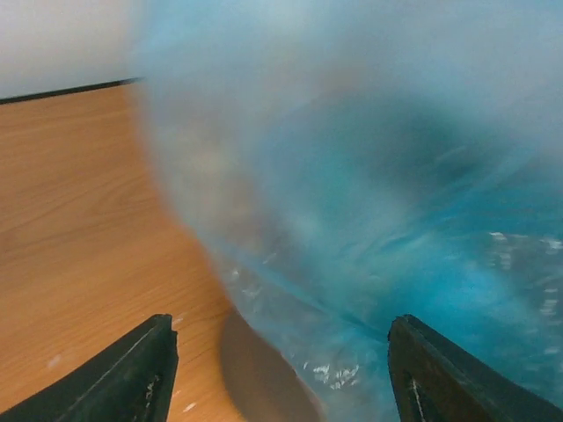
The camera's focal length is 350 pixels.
point <104, 133> depth from viewpoint (cm): 47.4
Distance (point <63, 25>, point <121, 190>) (cm): 22.6
point <63, 25> distance to camera (cm): 43.9
point <104, 133> distance from point <201, 272> (cm): 24.3
true distance point <201, 268> to point <60, 144> (cm): 24.8
less depth (point <51, 262> vs point <121, 190>): point <51, 262>
measured depth of point <201, 268> (cm): 41.8
